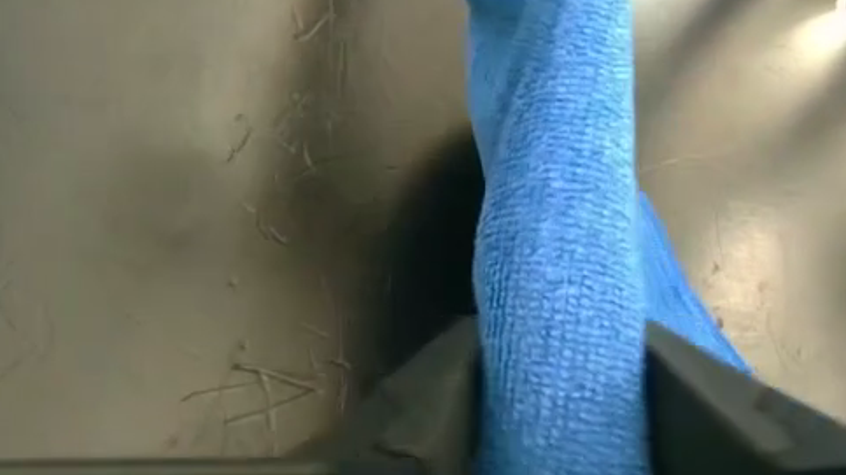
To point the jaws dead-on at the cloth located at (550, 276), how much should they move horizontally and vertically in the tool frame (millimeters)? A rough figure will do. 3 mm left and 21 mm up, roughly.
